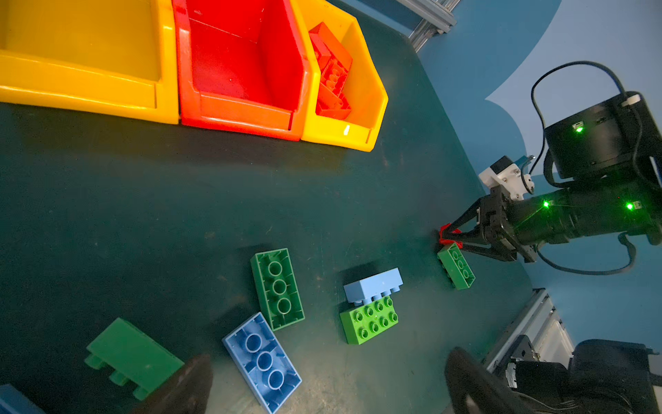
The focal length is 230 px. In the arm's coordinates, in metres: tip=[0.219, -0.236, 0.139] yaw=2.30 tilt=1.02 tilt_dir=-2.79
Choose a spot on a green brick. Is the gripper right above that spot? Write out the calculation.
Green brick: at (279, 298)
Going straight down, the gripper lands at: (250, 355)
Error right in the picture: about 0.022 m
Error up in the picture: about 0.042 m
Picture right, in the arm's axes = (cos(yaw), sin(yaw)) = (cos(2.30), sin(2.30)) = (-0.666, 0.746)
Picture up, in the arm's axes = (-sin(yaw), cos(yaw)) = (-0.746, -0.666)
Move = error right * picture right + error up * picture up = 0.022 * (-0.666, 0.746) + 0.042 * (-0.746, -0.666) = (-0.046, -0.012) m
New position = tip + move = (0.219, -0.236) + (-0.046, -0.012) = (0.173, -0.248) m
Length of the move = sqrt((-0.046)^2 + (-0.012)^2) = 0.048 m
Lined up (within 0.02 m)? 0.048 >= 0.02, so no
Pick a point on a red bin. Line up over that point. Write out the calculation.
Red bin: at (242, 62)
Going straight down, the gripper lands at: (250, 355)
Error right in the picture: about -0.049 m
Error up in the picture: about 0.312 m
Picture right, in the arm's axes = (cos(yaw), sin(yaw)) = (cos(2.30), sin(2.30)) = (-0.666, 0.746)
Picture up, in the arm's axes = (-sin(yaw), cos(yaw)) = (-0.746, -0.666)
Move = error right * picture right + error up * picture up = -0.049 * (-0.666, 0.746) + 0.312 * (-0.746, -0.666) = (-0.200, -0.244) m
New position = tip + move = (0.219, -0.236) + (-0.200, -0.244) = (0.019, -0.480) m
Length of the move = sqrt((-0.200)^2 + (-0.244)^2) = 0.315 m
Lined up before the move (within 0.02 m)? 0.315 >= 0.02, so no
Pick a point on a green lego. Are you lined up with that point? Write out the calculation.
Green lego: at (122, 348)
Going straight down, the gripper lands at: (250, 355)
Error right in the picture: about -0.078 m
Error up in the picture: about 0.006 m
Picture right, in the arm's axes = (cos(yaw), sin(yaw)) = (cos(2.30), sin(2.30)) = (-0.666, 0.746)
Picture up, in the arm's axes = (-sin(yaw), cos(yaw)) = (-0.746, -0.666)
Move = error right * picture right + error up * picture up = -0.078 * (-0.666, 0.746) + 0.006 * (-0.746, -0.666) = (0.047, -0.062) m
New position = tip + move = (0.219, -0.236) + (0.047, -0.062) = (0.266, -0.298) m
Length of the move = sqrt(0.047^2 + (-0.062)^2) = 0.078 m
Lined up (within 0.02 m)? 0.078 >= 0.02, so no
